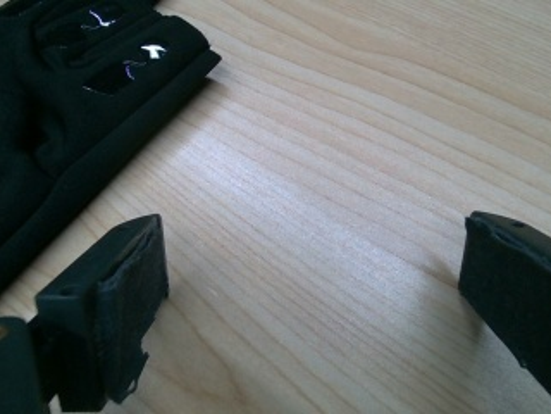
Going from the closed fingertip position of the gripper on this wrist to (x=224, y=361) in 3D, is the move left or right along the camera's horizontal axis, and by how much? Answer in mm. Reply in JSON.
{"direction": "left", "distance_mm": 23}

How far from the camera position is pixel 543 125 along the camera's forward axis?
0.424 feet

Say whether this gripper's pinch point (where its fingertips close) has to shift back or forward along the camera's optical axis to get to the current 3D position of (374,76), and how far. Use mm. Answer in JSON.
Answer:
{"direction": "forward", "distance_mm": 29}

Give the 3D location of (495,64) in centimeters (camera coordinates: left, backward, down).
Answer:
(-8.6, -14.4, -5.5)

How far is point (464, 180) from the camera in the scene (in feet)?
0.390

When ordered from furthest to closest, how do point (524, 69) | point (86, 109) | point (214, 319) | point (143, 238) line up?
1. point (524, 69)
2. point (86, 109)
3. point (214, 319)
4. point (143, 238)

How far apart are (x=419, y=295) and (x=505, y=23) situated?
0.129 m

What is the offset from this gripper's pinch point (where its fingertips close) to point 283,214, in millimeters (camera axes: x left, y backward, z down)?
(8, -1, -4)

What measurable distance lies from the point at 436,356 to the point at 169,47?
0.416 ft

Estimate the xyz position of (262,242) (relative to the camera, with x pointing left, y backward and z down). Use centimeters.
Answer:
(0.4, -10.9, 1.0)

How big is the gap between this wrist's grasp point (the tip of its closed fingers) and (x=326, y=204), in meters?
0.009

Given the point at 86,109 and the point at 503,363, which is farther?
the point at 86,109

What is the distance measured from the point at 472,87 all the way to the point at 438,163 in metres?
0.040

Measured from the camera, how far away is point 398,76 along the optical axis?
0.141 m

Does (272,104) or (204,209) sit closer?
(204,209)

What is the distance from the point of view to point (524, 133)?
0.128 meters

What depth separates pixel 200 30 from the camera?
0.155 meters

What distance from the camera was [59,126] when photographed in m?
0.118

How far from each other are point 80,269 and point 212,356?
45 mm

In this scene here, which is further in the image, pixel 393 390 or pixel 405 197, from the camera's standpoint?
pixel 405 197

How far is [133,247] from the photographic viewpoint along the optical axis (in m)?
0.071

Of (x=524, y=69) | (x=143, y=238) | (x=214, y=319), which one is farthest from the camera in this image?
(x=524, y=69)

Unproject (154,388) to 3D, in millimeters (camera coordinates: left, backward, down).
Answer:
(30, -91, 44)

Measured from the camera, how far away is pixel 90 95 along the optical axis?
0.121 meters

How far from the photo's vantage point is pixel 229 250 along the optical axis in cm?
10.8
